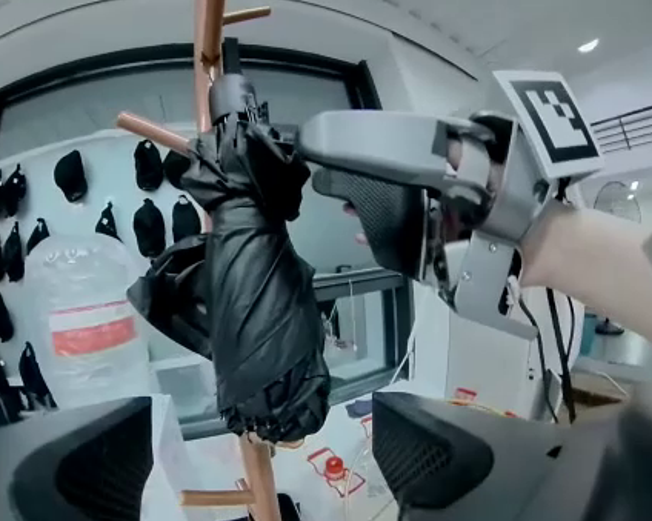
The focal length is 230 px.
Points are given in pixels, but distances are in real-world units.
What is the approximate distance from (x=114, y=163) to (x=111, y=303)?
0.91 metres

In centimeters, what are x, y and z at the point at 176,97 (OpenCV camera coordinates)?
(-77.9, -95.3, 99.5)

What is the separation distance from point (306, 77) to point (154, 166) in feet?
3.86

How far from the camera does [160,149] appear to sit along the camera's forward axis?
889 mm

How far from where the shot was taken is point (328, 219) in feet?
4.18

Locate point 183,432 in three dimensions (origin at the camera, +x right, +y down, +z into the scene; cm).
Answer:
(-70.1, 90.5, 86.1)

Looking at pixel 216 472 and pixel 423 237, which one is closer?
pixel 423 237

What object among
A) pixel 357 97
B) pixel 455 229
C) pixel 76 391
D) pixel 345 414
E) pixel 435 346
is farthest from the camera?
pixel 357 97

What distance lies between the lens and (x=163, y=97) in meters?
0.96

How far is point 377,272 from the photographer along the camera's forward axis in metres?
1.34

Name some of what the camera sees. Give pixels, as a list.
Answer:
- umbrella [260, 303]

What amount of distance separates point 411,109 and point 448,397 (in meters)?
1.62

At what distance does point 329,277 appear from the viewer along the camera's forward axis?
1181 mm

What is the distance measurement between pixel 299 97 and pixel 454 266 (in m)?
1.62

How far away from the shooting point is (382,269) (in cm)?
135.6

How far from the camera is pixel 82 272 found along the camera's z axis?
0.30 metres

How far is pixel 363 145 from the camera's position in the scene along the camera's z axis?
114 mm

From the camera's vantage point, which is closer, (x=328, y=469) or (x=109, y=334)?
(x=109, y=334)
